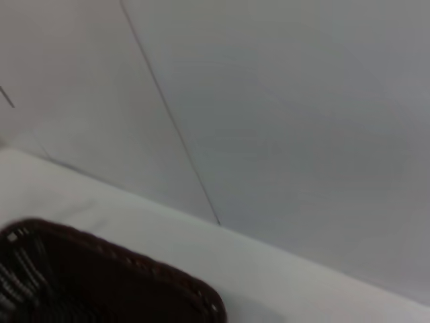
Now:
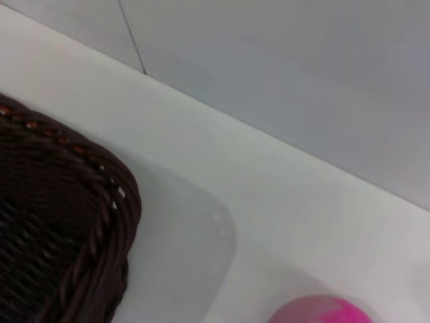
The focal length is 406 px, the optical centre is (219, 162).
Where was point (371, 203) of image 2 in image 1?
[402, 312]
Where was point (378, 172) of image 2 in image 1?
[400, 286]
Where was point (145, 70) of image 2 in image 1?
[220, 222]
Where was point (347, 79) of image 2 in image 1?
[352, 223]
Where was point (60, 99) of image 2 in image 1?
[159, 249]
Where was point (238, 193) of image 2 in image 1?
[296, 311]
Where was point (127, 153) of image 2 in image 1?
[210, 286]
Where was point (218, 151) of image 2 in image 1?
[277, 279]
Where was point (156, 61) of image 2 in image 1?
[226, 216]
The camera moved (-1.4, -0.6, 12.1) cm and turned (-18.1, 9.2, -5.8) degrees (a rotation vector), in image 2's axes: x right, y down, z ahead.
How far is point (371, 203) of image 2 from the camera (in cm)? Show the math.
Match in image 1: (402, 312)
Lens distortion: small
Without the rotation = (402, 312) rotated by (18.1, -9.2, 5.8) degrees = (311, 186)
Disparity in x = 311 - 371 = -60 px
Pixels from centre = 311 - 219 = 92 px
Depth = (focal length × move right - pixels from centre × move ahead) / disparity = (406 × (-1.4) - 92 × 12.1) / (-60) = (-568.4 - 1113.2) / (-60) = -1681.6 / (-60) = 28.0 cm
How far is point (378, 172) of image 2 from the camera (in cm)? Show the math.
Match in image 1: (400, 286)
Lens distortion: small
Without the rotation = (400, 286) rotated by (18.1, -9.2, 5.8) degrees = (314, 164)
Disparity in x = 314 - 378 = -64 px
Pixels from centre = 314 - 219 = 95 px
Depth = (focal length × move right - pixels from centre × move ahead) / disparity = (406 × (-1.4) - 95 × 12.1) / (-64) = (-568.4 - 1149.5) / (-64) = -1717.9 / (-64) = 26.8 cm
